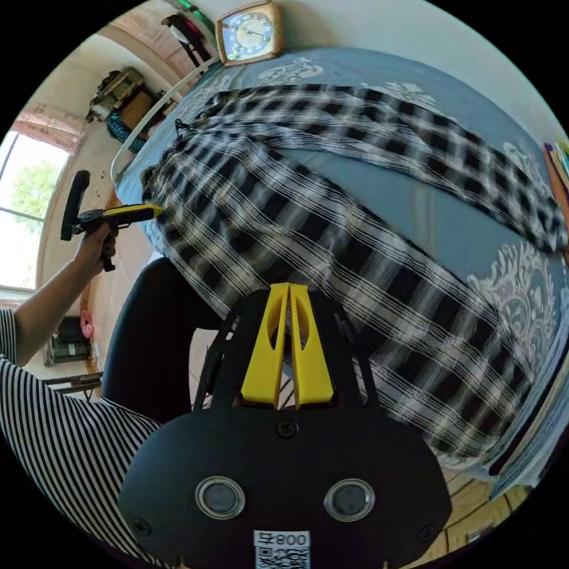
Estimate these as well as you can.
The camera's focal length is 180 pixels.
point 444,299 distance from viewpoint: 18 cm
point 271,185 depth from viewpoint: 28 cm
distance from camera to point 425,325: 18 cm
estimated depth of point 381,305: 20 cm
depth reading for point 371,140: 24 cm
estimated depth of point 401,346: 19 cm
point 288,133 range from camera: 29 cm
